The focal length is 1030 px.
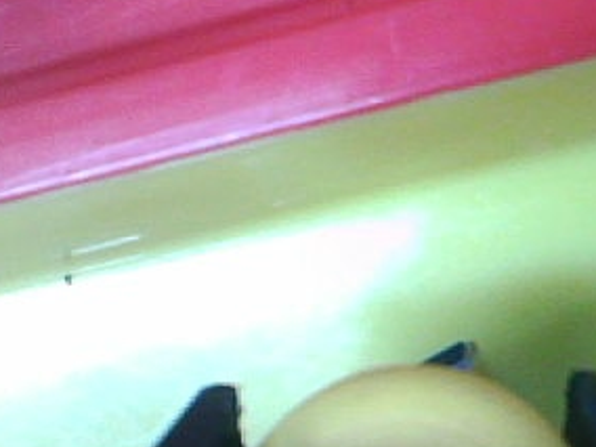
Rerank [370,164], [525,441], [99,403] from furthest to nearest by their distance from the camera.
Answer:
1. [99,403]
2. [370,164]
3. [525,441]

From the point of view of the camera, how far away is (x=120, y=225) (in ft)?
0.57

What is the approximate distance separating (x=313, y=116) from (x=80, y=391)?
2.88 inches

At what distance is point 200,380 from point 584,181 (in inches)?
2.91

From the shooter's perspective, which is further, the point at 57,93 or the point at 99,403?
the point at 99,403

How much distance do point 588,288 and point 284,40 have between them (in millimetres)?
65

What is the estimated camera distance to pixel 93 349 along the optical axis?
7.33 inches

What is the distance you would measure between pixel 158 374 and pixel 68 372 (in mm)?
16

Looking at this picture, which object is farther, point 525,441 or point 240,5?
point 240,5

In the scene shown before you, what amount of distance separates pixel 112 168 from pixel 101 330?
1.73 inches

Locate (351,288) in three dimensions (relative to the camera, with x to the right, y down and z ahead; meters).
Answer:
(0.009, 0.011, 0.176)

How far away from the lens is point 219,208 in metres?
0.17

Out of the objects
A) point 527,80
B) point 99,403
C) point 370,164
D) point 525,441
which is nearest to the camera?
point 525,441

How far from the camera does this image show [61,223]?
16.7 centimetres

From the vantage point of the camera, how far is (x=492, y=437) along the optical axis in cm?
9.6

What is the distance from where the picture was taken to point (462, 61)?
0.456ft

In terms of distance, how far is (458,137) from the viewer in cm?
15.7

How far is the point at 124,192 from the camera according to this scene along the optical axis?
158mm

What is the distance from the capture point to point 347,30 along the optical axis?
0.14 m

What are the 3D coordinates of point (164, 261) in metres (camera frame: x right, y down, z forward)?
(-0.023, 0.006, 0.182)

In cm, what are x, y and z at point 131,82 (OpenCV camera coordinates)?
(-2.4, -2.0, 15.1)

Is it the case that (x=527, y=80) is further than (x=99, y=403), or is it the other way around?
(x=99, y=403)

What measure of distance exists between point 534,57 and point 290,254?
5.9cm
